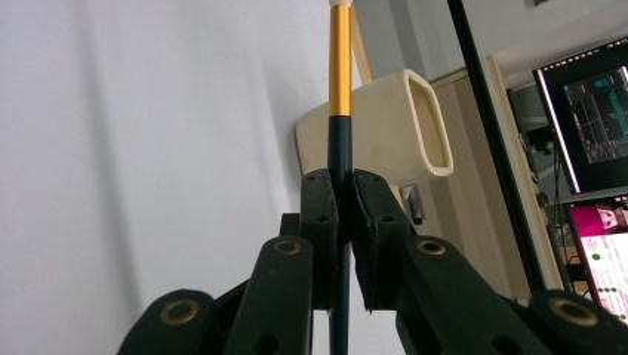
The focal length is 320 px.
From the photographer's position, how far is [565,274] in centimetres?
129.3

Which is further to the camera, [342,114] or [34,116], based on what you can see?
[34,116]

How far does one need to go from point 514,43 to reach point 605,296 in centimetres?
105.0

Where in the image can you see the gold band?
(339, 59)

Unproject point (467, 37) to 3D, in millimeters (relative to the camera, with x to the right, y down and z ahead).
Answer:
(489, -445, 1016)

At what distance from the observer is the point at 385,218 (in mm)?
75

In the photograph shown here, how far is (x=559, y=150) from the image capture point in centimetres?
141.5

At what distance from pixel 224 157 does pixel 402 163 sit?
4.76 inches

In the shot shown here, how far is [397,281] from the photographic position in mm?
76

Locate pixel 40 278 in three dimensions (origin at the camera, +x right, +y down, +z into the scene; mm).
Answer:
(-108, 40, 127)

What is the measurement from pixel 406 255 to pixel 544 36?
4.747 ft

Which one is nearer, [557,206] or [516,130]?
[516,130]

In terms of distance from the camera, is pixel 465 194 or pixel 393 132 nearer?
pixel 393 132

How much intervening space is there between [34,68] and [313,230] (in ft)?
0.51

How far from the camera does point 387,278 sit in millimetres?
76

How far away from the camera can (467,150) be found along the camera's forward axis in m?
1.29

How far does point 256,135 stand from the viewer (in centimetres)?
24.8

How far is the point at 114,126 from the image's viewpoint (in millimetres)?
164
